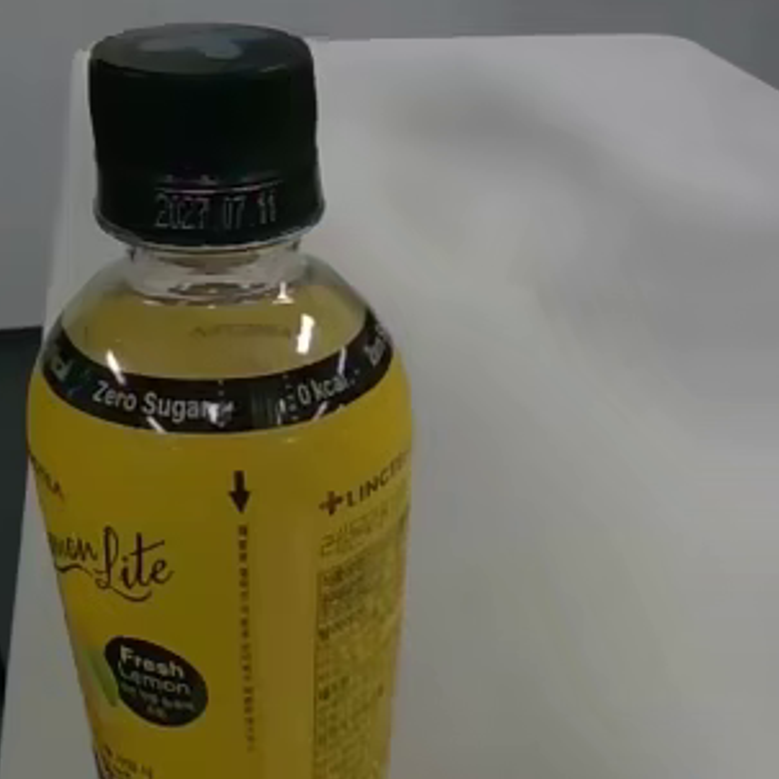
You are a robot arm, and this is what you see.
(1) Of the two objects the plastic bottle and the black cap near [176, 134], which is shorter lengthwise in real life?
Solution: the black cap
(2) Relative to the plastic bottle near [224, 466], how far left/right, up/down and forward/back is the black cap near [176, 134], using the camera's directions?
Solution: 0.5 centimeters left, 4.0 centimeters up, 1.4 centimeters back
